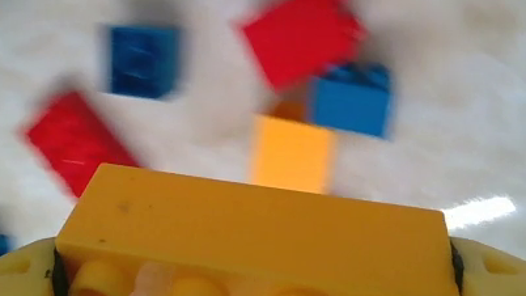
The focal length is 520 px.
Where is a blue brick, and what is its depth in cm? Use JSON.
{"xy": [351, 98], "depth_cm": 20.0}
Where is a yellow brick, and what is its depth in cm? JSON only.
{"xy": [232, 262], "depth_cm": 7.2}
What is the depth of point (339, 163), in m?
0.238
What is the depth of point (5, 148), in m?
0.284
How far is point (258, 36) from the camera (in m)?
0.205
